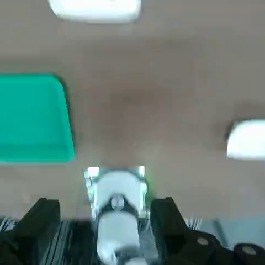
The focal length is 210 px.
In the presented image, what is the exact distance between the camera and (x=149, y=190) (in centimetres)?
74.2

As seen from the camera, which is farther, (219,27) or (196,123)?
(196,123)

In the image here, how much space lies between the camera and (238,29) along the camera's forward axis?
1.531 ft

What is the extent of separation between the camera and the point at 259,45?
488mm

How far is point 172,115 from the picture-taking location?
1.899 feet

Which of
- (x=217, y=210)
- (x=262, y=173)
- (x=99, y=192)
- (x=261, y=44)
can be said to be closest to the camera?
(x=261, y=44)

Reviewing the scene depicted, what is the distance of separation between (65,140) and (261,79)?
52.4cm

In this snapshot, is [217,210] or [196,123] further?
[217,210]

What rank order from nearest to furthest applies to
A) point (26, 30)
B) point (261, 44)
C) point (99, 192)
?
point (26, 30)
point (261, 44)
point (99, 192)

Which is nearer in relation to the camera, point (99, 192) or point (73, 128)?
point (73, 128)

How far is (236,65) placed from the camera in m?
0.510

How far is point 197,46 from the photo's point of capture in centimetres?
48.2

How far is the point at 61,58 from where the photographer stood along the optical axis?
0.482 m

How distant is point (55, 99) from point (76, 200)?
404 millimetres

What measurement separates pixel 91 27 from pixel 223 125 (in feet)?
1.397

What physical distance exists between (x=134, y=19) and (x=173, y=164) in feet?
1.394

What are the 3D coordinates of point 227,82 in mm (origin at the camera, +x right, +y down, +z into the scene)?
(231, -123, 532)

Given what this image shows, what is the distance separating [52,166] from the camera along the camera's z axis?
26.26 inches

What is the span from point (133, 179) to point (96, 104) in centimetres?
26.2

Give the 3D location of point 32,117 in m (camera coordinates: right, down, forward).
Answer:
(-0.269, -0.041, 0.561)

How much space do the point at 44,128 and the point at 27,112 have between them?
2.40 inches

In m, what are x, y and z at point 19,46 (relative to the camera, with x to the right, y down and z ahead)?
(-0.253, -0.193, 0.463)

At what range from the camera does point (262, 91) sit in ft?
1.801
